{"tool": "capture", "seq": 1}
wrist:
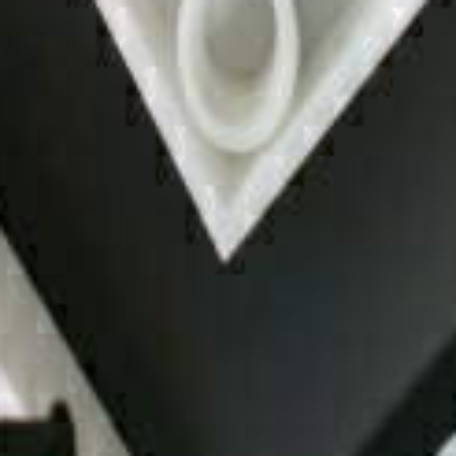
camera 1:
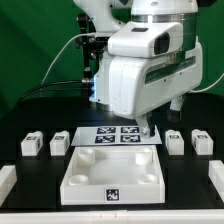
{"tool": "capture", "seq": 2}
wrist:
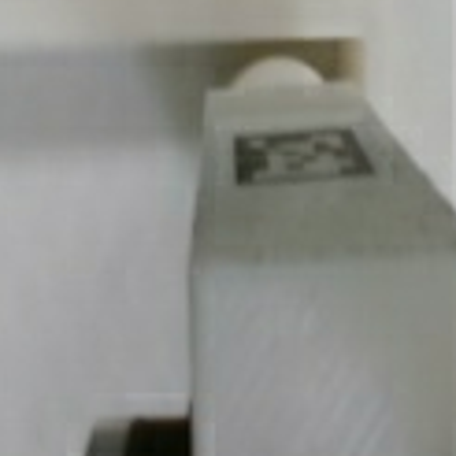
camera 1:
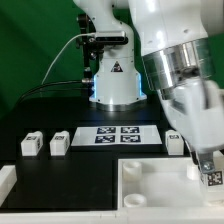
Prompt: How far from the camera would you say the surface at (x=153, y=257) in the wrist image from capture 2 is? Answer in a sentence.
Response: Measured from the camera, the surface at (x=153, y=257) in the wrist image from capture 2 is 15.5 centimeters away.

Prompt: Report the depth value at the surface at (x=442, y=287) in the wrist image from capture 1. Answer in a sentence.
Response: The estimated depth of the surface at (x=442, y=287) in the wrist image from capture 1 from the camera is 19.9 centimeters.

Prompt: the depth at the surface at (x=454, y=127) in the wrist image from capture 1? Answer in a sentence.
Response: The surface at (x=454, y=127) in the wrist image from capture 1 has a depth from the camera of 18.7 centimeters.

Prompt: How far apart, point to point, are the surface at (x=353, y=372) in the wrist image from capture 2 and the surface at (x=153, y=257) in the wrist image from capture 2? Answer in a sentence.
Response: A string stretched from the surface at (x=353, y=372) in the wrist image from capture 2 to the surface at (x=153, y=257) in the wrist image from capture 2 would measure 9.5 centimeters.

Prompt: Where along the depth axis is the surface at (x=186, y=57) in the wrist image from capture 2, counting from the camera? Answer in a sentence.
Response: The picture puts the surface at (x=186, y=57) in the wrist image from capture 2 at a depth of 15.0 centimeters.

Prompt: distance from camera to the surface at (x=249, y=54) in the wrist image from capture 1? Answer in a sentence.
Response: Relative to the camera, the surface at (x=249, y=54) in the wrist image from capture 1 sits at a depth of 18.3 centimeters.

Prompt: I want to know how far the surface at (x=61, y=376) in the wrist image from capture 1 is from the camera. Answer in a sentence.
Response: In camera coordinates, the surface at (x=61, y=376) in the wrist image from capture 1 has a depth of 18.9 centimeters.

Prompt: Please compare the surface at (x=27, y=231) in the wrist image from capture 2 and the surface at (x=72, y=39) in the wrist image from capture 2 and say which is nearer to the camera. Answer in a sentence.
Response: Of the surface at (x=27, y=231) in the wrist image from capture 2 and the surface at (x=72, y=39) in the wrist image from capture 2, the camera is closer to the surface at (x=72, y=39) in the wrist image from capture 2.

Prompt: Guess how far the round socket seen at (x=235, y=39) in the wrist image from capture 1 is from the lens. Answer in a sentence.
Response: The round socket seen at (x=235, y=39) in the wrist image from capture 1 is at a depth of 18.2 centimeters.

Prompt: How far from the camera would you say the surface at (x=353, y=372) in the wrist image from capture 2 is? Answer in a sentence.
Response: In camera coordinates, the surface at (x=353, y=372) in the wrist image from capture 2 has a depth of 6.5 centimeters.

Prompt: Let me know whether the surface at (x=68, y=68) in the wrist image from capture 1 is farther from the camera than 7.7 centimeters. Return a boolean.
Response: True

